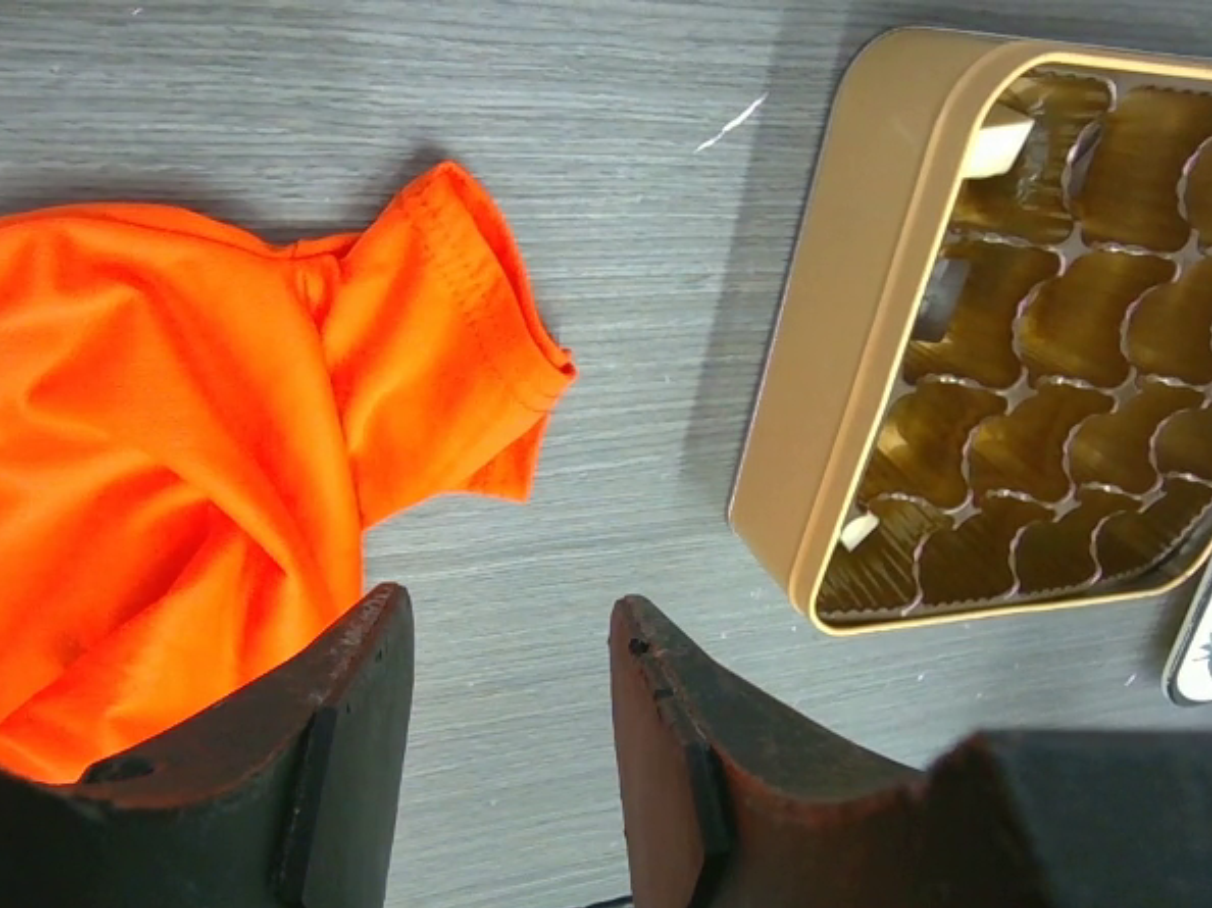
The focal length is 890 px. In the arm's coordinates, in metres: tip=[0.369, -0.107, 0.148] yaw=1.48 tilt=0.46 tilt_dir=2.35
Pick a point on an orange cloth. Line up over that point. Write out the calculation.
Orange cloth: at (56, 454)
Going straight down, the gripper lands at: (387, 365)
Offset right in the image ≈ -0.088 m
Offset up in the image ≈ -0.014 m
Image right, in the arm's axes = (cos(yaw), sin(yaw)) = (cos(1.48), sin(1.48)) = (0.091, 0.996)
Image up, in the arm's axes = (-sin(yaw), cos(yaw)) = (-0.996, 0.091)
Move = offset right × image right + offset up × image up = -0.088 × (0.091, 0.996) + (-0.014) × (-0.996, 0.091) = (0.006, -0.089) m
Target = tip + move = (0.369, -0.107) + (0.006, -0.089) = (0.375, -0.196) m
Distance to move = √(0.006² + (-0.089)²) = 0.089 m
Lined up before the move (within 0.02 m)? 0.089 ≥ 0.02, so no
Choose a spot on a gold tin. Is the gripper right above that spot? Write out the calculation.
Gold tin: at (1000, 198)
Going straight down, the gripper lands at: (387, 365)
Offset right in the image ≈ 0.177 m
Offset up in the image ≈ 0.037 m
Image right, in the arm's axes = (cos(yaw), sin(yaw)) = (cos(1.48), sin(1.48)) = (0.091, 0.996)
Image up, in the arm's axes = (-sin(yaw), cos(yaw)) = (-0.996, 0.091)
Move = offset right × image right + offset up × image up = 0.177 × (0.091, 0.996) + 0.037 × (-0.996, 0.091) = (-0.021, 0.180) m
Target = tip + move = (0.369, -0.107) + (-0.021, 0.180) = (0.348, 0.073) m
Distance to move = √((-0.021)² + 0.180²) = 0.181 m
Lined up (within 0.02 m)? 0.181 ≥ 0.02, so no
